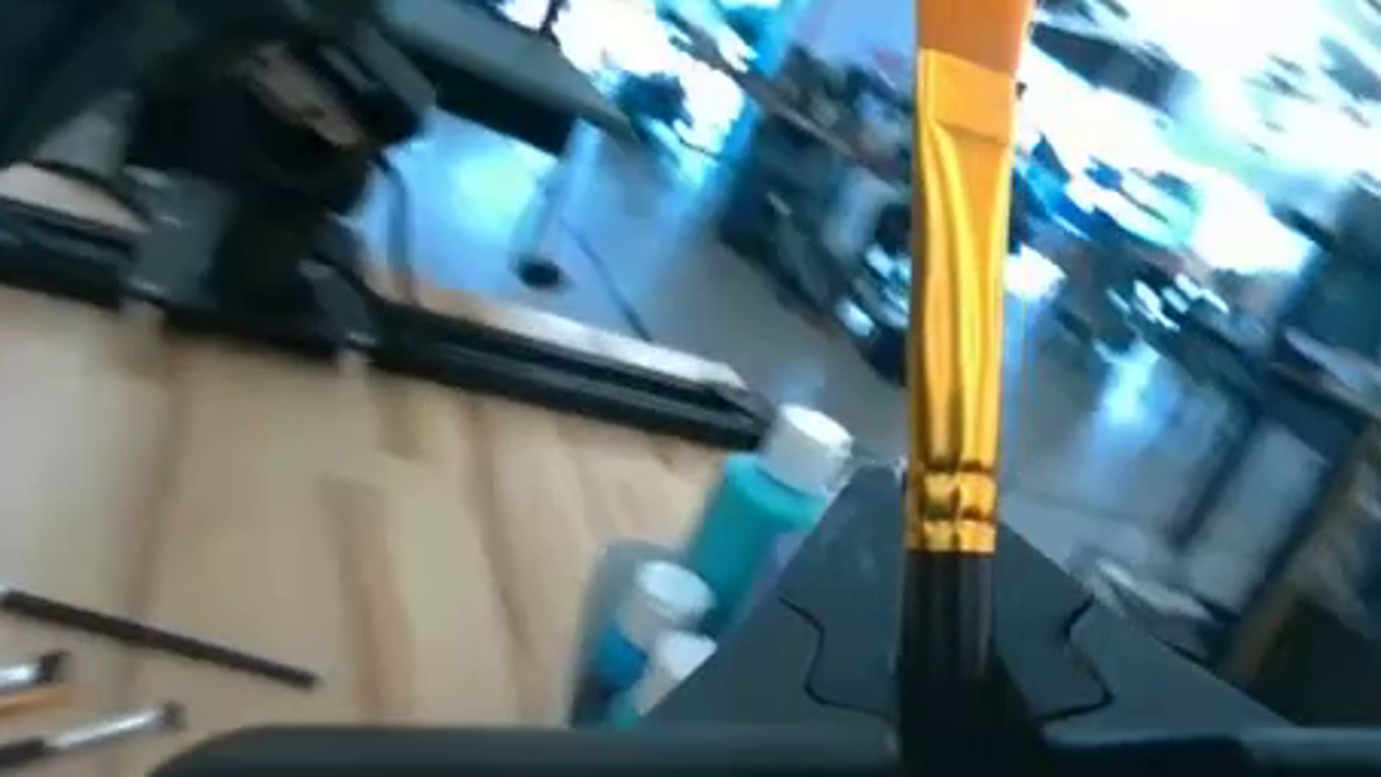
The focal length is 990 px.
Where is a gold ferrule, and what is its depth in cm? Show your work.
Position in the image: (964, 95)
Edge pixels: (954, 549), (966, 61)
Size in the image = sqrt((966 - 954)^2 + (549 - 61)^2) = 488 px
Real size: about 3.7 cm
Distance from the camera = focal length * real size / size in the image = 990 * 3.7 / 488 = 7.5 cm
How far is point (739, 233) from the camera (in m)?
4.910
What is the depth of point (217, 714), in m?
0.335
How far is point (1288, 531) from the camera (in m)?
2.766
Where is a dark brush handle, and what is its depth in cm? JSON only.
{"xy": [28, 607], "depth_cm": 33.7}
